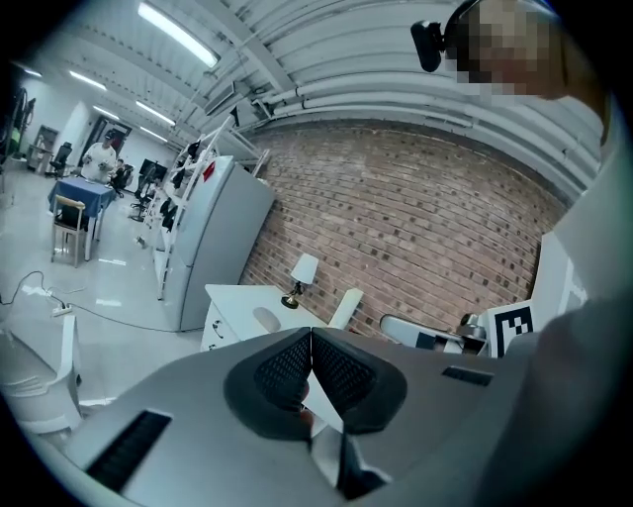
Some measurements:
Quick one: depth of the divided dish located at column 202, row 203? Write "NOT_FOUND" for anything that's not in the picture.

NOT_FOUND

Is the surface at column 329, row 308 or the table located at column 232, row 298 the nearer one? Write "NOT_FOUND" for anything that's not in the picture.

The table located at column 232, row 298.

From where this photo was taken, how far away is the surface at column 341, row 271?

102.9 centimeters.

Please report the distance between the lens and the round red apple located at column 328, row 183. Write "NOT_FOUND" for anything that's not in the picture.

NOT_FOUND

Checking: how far is the surface at column 327, row 348 from my camera right now?

8.6 centimeters.

